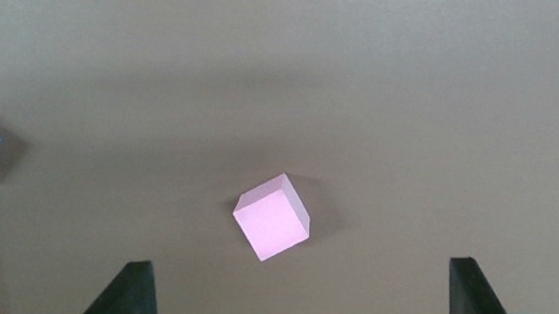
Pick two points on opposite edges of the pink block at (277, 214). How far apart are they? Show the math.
Actual span ≈ 6.7 cm
Opposite edges: (244, 233), (300, 202)
Span in the image = √((300 − 244)² + (233 − 202)²) = 64 px
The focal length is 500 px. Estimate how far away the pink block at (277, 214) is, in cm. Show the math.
Distance = focal length × actual span ÷ span in the image = 500 × 6.7 ÷ 64 = 52.3 cm
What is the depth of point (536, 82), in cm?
57.7
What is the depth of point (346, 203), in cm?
59.2
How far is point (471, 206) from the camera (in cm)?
59.2
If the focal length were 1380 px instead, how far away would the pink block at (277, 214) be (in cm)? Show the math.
Distance = focal length × actual span ÷ span in the image = 1380 × 6.7 ÷ 64 = 144.5 cm
